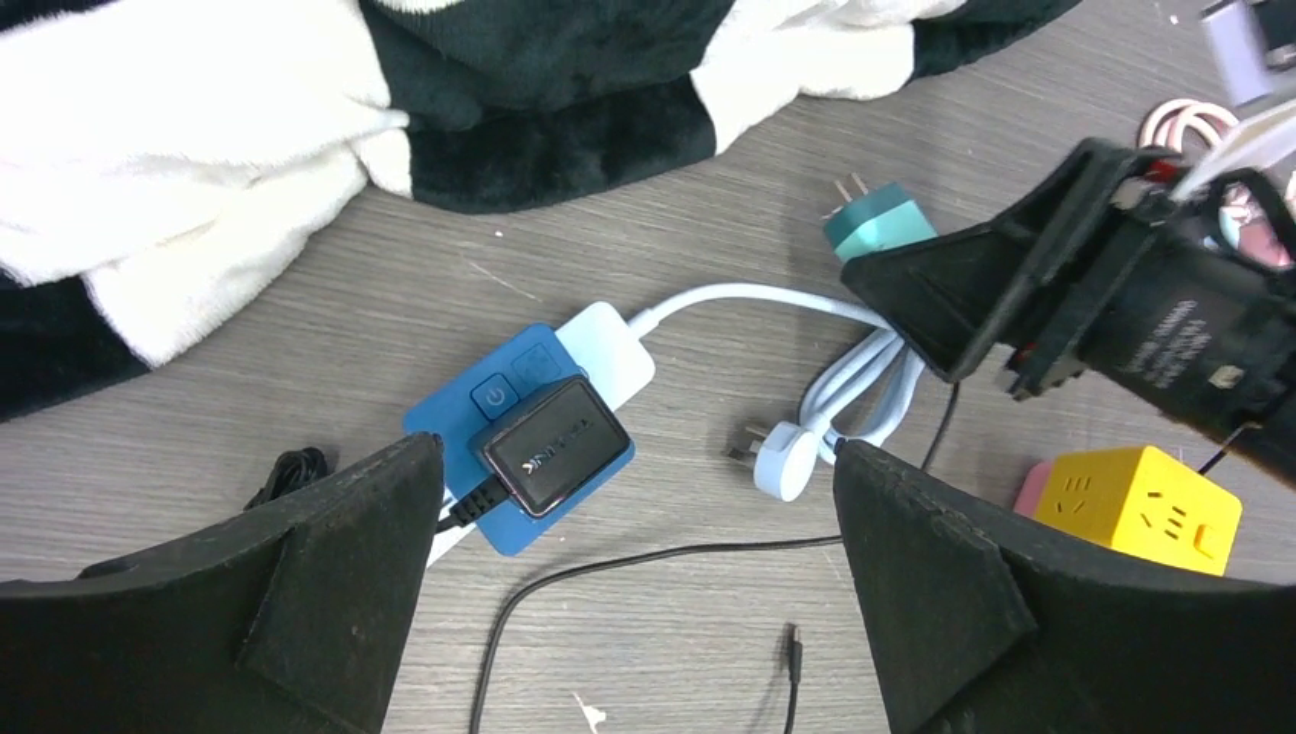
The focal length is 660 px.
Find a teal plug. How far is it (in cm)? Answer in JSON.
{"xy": [879, 222], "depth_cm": 30.7}
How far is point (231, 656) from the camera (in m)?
0.075
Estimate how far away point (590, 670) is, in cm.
30.5
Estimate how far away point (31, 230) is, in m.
0.207
